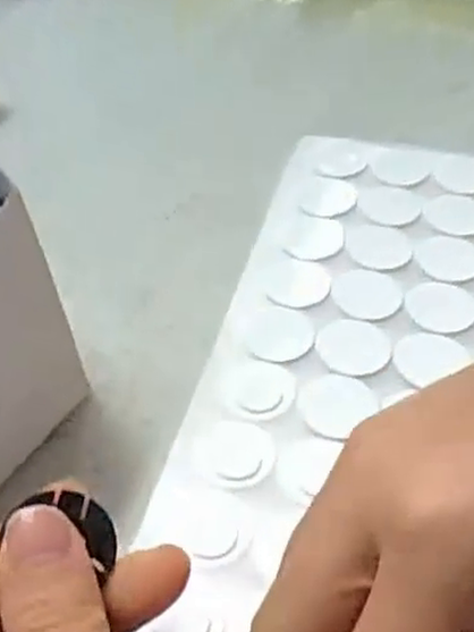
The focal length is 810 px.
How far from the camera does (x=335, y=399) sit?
0.923 ft

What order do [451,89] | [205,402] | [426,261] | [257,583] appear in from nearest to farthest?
[257,583]
[205,402]
[426,261]
[451,89]

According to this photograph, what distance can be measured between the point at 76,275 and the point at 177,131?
0.126m

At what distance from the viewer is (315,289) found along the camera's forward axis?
1.053ft

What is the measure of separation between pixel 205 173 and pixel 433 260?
25.7 cm

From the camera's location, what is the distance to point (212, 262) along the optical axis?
577mm

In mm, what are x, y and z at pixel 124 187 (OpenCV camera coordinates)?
(-77, -87, 560)

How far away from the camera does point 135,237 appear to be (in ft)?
1.888

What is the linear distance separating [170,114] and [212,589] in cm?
36.4

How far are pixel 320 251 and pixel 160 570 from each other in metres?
0.183

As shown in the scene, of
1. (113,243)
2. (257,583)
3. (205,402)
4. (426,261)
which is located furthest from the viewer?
(113,243)

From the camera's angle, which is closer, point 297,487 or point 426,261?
point 297,487

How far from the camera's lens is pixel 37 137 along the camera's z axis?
21.69 inches

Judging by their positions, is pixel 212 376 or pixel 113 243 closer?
pixel 212 376

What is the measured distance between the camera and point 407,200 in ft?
1.178

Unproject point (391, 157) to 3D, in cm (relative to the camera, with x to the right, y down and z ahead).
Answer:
(7.3, -7.4, 38.0)

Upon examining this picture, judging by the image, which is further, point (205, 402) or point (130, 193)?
point (130, 193)

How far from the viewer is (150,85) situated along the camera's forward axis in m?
0.527

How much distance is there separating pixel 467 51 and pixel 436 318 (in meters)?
0.272

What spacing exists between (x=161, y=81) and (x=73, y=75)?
0.061 meters

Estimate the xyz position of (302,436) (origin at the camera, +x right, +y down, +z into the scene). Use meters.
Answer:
(0.022, 0.041, 0.271)

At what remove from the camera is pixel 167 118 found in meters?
0.533

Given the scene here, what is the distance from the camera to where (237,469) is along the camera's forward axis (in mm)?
264
